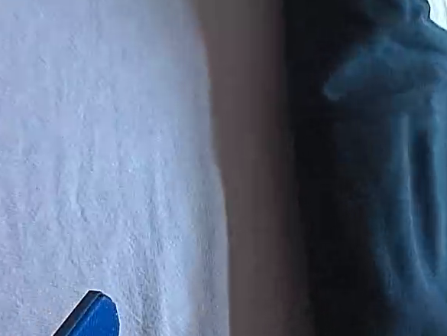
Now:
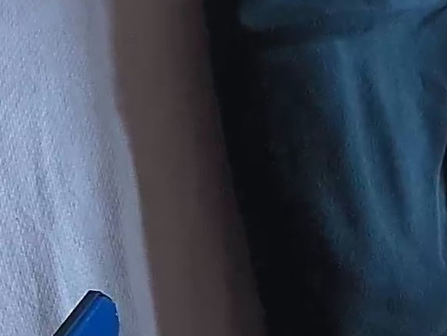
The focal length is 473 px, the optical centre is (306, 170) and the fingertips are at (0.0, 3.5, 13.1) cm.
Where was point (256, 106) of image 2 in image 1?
[333, 168]
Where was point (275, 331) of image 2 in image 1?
out of view
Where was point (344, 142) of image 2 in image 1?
[396, 197]
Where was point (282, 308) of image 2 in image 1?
out of view
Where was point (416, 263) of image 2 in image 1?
[443, 302]
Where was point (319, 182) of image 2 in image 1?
[375, 230]
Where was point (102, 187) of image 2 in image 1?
[199, 225]
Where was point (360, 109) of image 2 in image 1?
[410, 171]
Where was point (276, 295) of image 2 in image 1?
[332, 326]
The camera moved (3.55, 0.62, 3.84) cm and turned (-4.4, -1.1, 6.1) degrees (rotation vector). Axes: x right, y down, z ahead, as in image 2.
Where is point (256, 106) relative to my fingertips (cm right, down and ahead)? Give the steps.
Same point in image 1: (333, 168)
Lens distortion: small
Corrected for the turn = (333, 168) rotated by (4.4, 1.1, -6.1) degrees = (340, 128)
Shift in x = 340 − 256 = 84 px
Pixels from centre = 340 − 306 = 34 px
Depth = (focal length × move right − pixels from centre × move ahead) / shift = (473 × 3.55 − 34 × 3.84) / 84 = (1679.15 − 130.56) / 84 = 1548.59 / 84 = 18.4 cm
Right of the camera = (x − centre x) × depth / focal length = (256 − 306) × 18.4 / 473 = -1.9 cm
Down from the camera = (y − centre y) × depth / focal length = (106 − 170) × 18.4 / 473 = -2.5 cm
From the fingertips = (right, down, depth) − fingertips = (-1.9, -2.5, 18.4) − (0.0, 3.5, 13.1) = (-1.9, -6.0, 5.3) cm
Between the fingers? no
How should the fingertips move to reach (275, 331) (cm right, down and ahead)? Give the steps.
Same point in image 1: out of view, so can't triangulate
Estimated depth ≈ 18.6 cm
Right of the camera ≈ -1.3 cm
Down from the camera ≈ 6.6 cm
From the fingertips = (right, down, depth) − fingertips = (-1.3, 6.6, 18.6) − (0.0, 3.5, 13.1) = (-1.3, 3.1, 5.5) cm
Between the fingers? no
